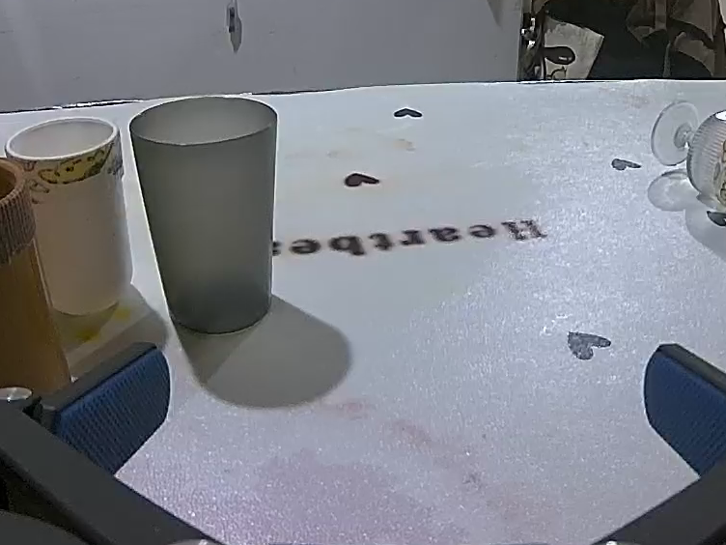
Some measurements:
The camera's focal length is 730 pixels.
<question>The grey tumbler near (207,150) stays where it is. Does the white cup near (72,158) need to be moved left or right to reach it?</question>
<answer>right</answer>
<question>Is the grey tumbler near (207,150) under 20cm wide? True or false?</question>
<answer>True.</answer>
